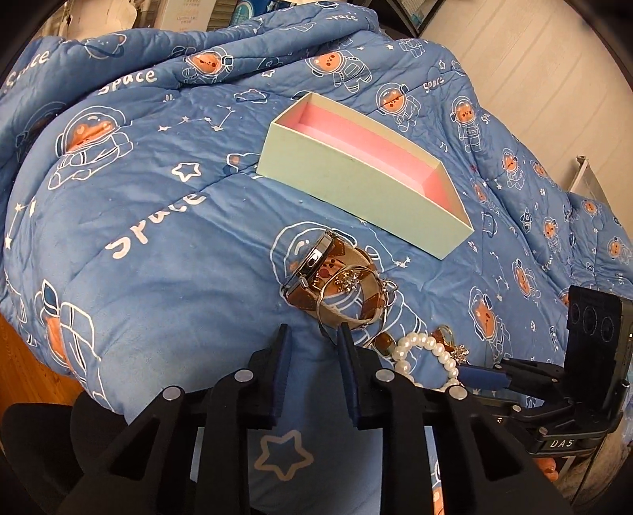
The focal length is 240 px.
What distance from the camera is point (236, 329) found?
108mm

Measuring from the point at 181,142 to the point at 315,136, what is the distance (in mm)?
166

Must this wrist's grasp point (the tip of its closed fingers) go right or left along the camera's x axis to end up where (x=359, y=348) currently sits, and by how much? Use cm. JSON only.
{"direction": "right", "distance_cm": 1.9}

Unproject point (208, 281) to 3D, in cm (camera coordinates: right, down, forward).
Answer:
(-5.5, 0.7, 11.7)

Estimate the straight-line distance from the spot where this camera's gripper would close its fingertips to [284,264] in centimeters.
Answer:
4.4

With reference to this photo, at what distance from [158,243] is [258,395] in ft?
0.317

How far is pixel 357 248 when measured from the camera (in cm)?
17.2

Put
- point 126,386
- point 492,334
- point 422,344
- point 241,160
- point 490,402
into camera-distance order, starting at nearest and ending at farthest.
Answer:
point 126,386, point 490,402, point 422,344, point 241,160, point 492,334

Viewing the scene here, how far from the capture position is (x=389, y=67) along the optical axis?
1.023ft

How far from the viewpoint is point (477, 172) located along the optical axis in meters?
0.470

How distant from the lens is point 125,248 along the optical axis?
0.332 ft

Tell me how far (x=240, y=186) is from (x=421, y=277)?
16.5cm

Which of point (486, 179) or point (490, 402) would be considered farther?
point (486, 179)

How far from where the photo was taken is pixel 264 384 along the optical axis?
0.248ft

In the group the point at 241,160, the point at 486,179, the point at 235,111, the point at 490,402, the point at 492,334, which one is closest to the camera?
the point at 490,402

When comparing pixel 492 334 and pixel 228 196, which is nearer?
pixel 228 196

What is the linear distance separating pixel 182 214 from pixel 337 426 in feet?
0.482

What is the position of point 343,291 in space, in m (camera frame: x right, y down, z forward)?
(0.017, 0.015, 0.153)

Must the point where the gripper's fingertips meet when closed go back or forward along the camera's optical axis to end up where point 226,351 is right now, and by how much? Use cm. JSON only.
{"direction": "back", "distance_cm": 3.1}

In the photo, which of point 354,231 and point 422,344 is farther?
point 354,231

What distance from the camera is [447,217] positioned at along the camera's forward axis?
18.5cm

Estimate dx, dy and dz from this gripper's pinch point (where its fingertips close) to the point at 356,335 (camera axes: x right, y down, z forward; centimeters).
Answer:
(2.4, 0.6, 0.8)

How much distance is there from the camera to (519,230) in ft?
1.551

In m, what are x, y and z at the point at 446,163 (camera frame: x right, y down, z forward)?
(0.272, -0.215, 0.422)

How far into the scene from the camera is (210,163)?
168 mm

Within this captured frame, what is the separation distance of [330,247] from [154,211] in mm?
111

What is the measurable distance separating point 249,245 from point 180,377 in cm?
8.5
